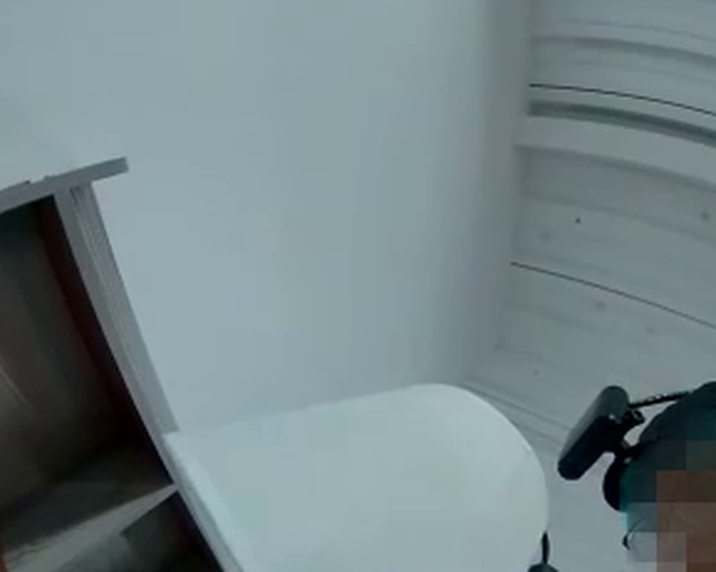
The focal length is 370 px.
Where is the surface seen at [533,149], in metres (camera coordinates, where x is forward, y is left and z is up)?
(1.463, -0.675, 0.551)

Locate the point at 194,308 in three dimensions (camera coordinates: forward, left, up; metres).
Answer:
(0.495, 0.225, -0.023)

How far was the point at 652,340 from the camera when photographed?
4.485 feet

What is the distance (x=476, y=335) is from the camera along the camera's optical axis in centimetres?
150.2

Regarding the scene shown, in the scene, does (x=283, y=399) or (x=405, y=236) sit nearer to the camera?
(x=283, y=399)

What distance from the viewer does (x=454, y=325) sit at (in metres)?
1.28

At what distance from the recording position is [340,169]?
68.7cm

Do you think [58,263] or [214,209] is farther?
[214,209]

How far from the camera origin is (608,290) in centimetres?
144.7

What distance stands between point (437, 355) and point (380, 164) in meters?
0.69

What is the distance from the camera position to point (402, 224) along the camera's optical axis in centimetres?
88.9

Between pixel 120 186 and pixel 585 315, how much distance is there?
5.534 ft

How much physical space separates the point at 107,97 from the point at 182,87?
9.4cm

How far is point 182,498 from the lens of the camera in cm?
35.9

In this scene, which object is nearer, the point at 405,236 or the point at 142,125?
the point at 142,125

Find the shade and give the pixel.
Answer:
(358,484)

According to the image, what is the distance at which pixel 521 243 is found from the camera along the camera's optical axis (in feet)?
5.29

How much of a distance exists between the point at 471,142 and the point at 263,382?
88.4cm
